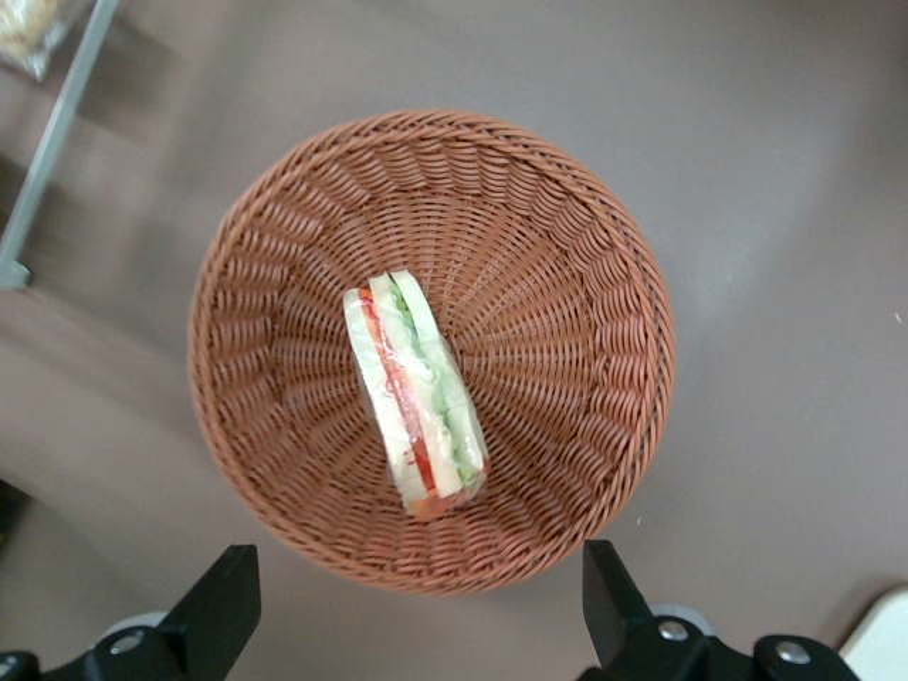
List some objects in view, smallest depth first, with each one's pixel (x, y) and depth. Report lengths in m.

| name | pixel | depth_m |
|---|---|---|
| clear plastic food package | [426, 419] | 0.284 |
| brown wicker basket | [549, 300] | 0.365 |

